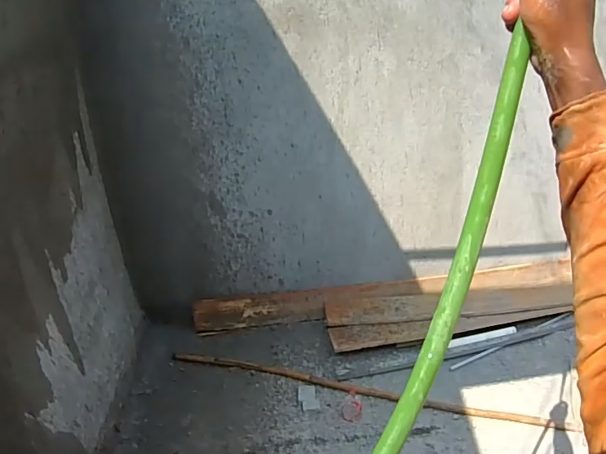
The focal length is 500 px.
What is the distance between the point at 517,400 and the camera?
2029mm

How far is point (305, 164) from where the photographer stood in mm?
2263

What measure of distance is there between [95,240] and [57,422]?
0.802 meters

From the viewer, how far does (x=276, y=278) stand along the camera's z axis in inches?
99.19

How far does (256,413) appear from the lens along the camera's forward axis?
211.0cm

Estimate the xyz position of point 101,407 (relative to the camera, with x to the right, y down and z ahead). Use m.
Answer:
(-0.834, 0.736, 1.854)

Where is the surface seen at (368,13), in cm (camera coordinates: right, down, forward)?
(26.8, -90.0, 196.3)

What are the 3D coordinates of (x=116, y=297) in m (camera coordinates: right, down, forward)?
(-0.850, 0.317, 2.164)

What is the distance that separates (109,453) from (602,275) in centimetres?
205.3

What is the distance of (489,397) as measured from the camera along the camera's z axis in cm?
207.3

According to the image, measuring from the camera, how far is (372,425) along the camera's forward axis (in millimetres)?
1971

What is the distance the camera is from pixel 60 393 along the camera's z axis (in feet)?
5.090

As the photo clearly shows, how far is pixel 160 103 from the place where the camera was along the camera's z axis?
2083 mm

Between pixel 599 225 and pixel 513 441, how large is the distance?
73.92 inches

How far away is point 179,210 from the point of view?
2300mm

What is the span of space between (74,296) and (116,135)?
754mm
